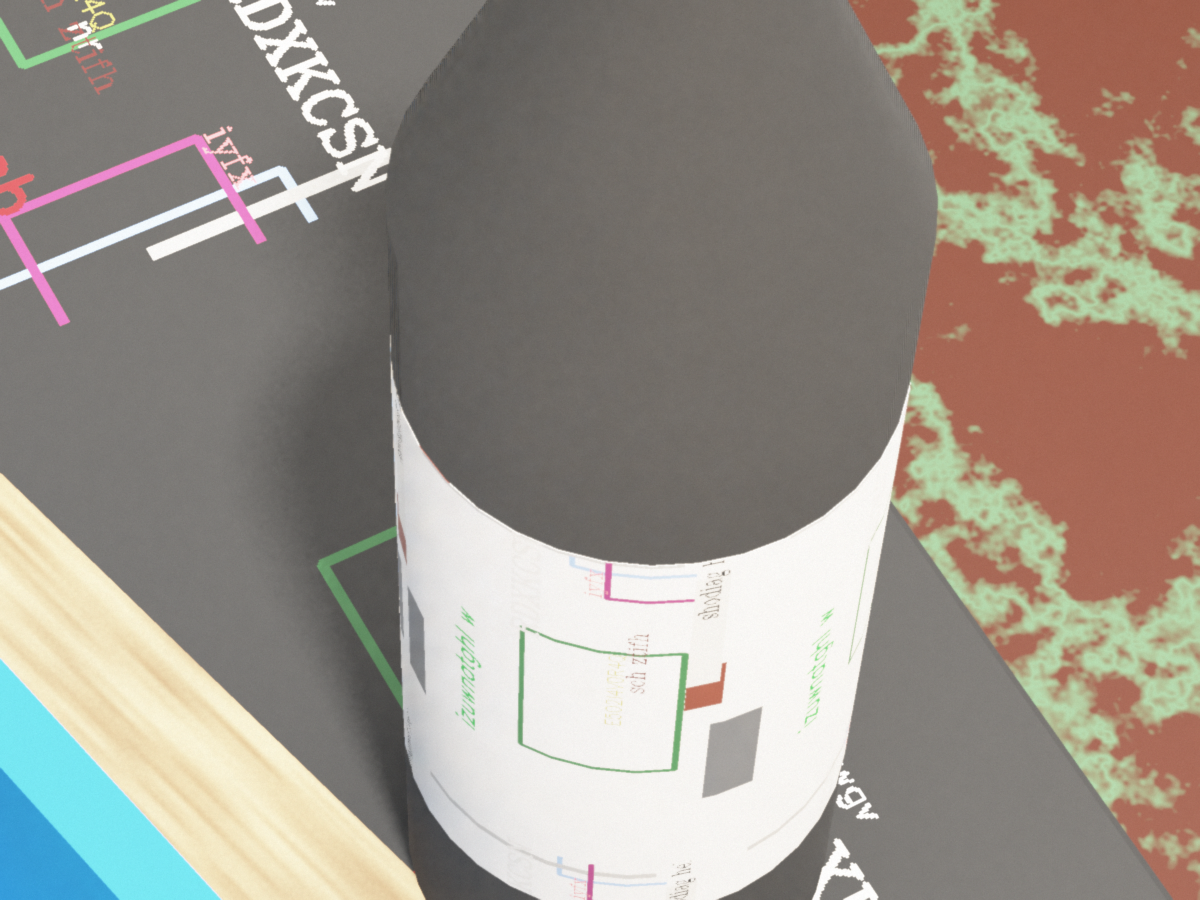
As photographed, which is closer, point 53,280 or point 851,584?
point 851,584

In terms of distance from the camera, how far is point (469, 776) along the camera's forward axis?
566 mm

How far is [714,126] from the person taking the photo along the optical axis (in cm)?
44.0

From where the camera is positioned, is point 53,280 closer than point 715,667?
No

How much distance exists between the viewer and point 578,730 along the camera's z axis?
535 millimetres

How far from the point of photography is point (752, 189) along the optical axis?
1.465 ft

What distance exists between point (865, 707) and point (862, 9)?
1233 millimetres

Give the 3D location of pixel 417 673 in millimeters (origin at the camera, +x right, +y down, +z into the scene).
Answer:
(-29, 36, 563)

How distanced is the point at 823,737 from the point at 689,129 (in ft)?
0.508

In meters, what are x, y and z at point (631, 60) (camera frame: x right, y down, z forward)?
(0.004, -0.048, 0.435)

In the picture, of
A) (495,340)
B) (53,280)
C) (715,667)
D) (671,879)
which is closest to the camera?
(495,340)

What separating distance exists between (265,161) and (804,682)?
8.97 inches

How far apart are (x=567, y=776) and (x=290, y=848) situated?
102 mm

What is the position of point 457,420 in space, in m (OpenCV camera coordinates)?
(-0.020, -0.004, 0.484)

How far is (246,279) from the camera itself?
27.73 inches

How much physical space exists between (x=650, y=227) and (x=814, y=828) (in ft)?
0.585

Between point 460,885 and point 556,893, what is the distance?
0.027 meters

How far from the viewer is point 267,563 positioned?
26.29 inches

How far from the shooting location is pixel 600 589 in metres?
0.499

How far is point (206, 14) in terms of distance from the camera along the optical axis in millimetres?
742

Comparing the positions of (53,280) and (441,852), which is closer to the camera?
(441,852)

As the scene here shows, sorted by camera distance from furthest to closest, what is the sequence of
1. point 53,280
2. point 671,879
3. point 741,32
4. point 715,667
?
1. point 53,280
2. point 671,879
3. point 715,667
4. point 741,32

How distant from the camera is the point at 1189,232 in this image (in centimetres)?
177.6
